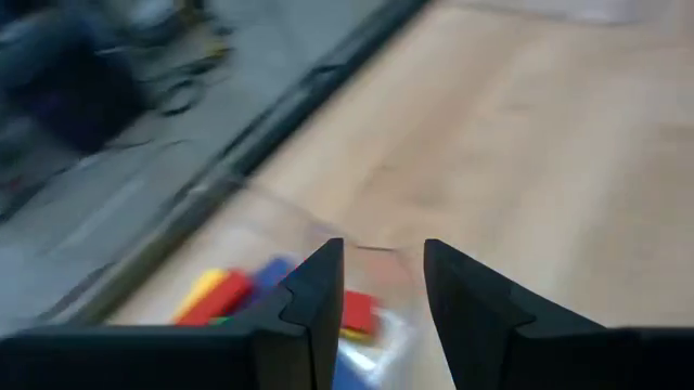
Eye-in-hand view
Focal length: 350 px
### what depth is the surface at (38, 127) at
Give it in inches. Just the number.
74.1

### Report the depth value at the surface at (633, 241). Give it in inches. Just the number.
10.2

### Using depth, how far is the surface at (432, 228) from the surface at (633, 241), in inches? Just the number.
5.8

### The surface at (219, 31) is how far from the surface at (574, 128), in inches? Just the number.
107.8

